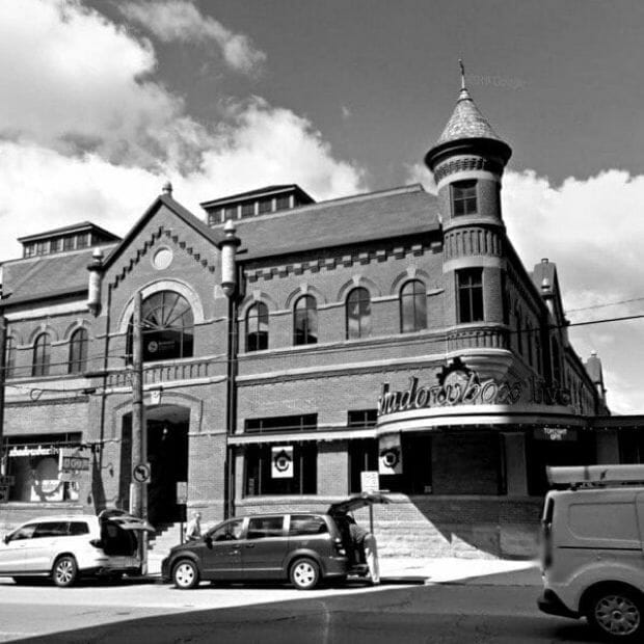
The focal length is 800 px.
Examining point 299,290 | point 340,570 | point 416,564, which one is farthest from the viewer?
point 299,290

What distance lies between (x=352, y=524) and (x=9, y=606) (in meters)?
7.34

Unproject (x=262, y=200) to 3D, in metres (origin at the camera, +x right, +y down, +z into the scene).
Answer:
(-2.80, -5.67, 37.44)

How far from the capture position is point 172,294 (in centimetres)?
3016

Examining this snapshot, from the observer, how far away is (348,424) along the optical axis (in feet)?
84.9

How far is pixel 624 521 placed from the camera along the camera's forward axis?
33.9 feet

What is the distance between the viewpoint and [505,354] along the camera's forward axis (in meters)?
24.2

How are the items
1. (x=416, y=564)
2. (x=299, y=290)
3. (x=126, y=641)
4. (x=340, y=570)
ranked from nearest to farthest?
(x=126, y=641) → (x=340, y=570) → (x=416, y=564) → (x=299, y=290)

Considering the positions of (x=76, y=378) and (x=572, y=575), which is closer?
(x=572, y=575)

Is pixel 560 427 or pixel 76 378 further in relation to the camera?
pixel 76 378

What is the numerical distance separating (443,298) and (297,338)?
17.6 feet

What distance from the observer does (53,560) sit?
1867 cm

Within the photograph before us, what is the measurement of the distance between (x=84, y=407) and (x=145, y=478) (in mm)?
11199

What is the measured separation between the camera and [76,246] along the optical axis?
1641 inches

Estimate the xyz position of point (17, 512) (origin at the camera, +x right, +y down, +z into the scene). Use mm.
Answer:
(-11831, 7397, 31031)

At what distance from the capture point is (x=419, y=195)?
96.9ft

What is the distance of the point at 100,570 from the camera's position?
1847cm

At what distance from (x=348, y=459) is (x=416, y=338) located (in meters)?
4.45

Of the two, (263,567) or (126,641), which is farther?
(263,567)

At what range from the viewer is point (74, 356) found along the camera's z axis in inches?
1272

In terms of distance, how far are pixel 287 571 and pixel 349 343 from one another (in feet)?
35.9

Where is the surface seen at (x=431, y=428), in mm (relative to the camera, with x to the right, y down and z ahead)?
(3137, 3048, 22891)

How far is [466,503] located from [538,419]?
3553 millimetres
